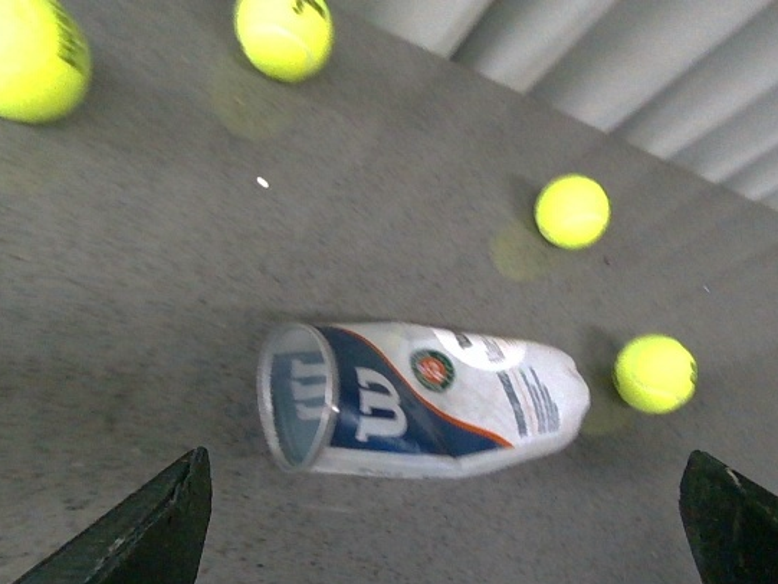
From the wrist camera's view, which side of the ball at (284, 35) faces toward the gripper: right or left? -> right
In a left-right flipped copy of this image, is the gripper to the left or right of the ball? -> left
